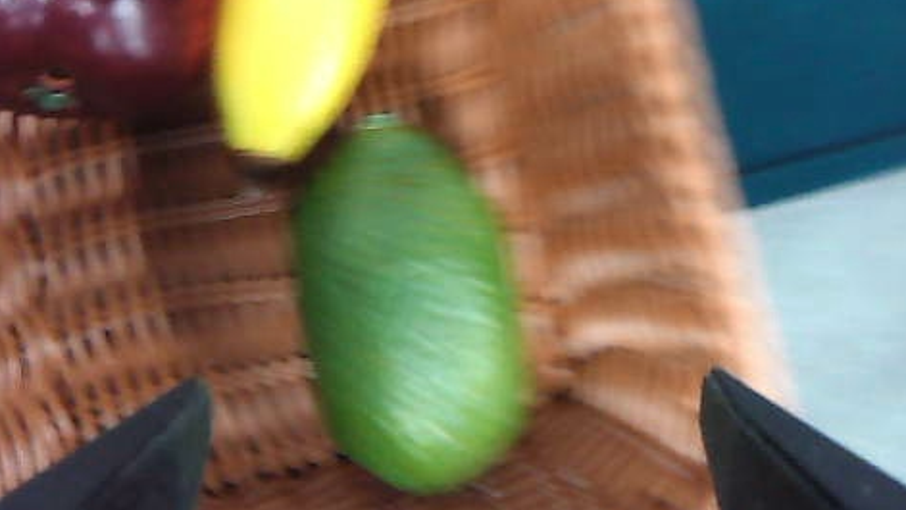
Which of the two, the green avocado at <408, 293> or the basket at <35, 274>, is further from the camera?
basket
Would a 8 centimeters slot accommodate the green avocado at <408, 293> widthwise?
Yes
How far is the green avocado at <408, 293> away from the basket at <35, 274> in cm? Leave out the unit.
10.2
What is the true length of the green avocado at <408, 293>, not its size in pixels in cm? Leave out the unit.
8.3
